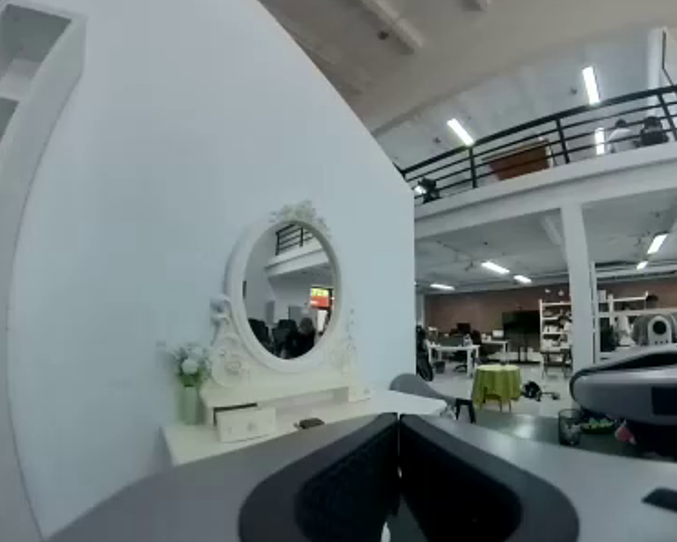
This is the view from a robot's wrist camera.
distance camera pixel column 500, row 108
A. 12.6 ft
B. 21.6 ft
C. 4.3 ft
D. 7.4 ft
A
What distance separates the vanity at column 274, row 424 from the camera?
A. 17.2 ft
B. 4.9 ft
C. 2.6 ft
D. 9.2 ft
C
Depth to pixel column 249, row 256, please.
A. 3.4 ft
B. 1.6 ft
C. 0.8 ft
A
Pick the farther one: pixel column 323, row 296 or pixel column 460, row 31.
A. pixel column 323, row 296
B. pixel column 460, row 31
B
